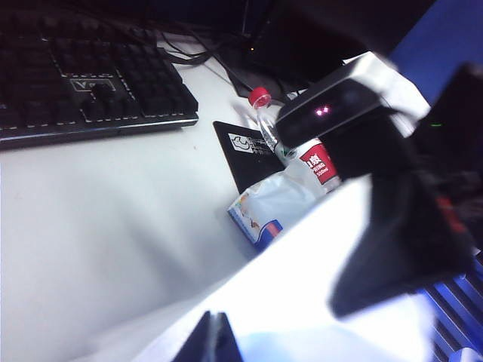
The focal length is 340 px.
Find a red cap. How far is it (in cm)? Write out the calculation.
Pixel: (260, 93)
Edges: (249, 96), (270, 96)
Apparent size = 270 - 249 = 21 px
Actual size ≈ 3.2 cm
Depth = focal length * actual size / apparent size = 340 * 3.2 / 21 = 51.8 cm
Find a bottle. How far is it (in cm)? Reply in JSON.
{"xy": [312, 154], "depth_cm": 45.8}
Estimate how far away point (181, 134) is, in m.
0.424
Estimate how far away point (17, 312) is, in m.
0.225
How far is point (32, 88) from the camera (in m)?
0.295
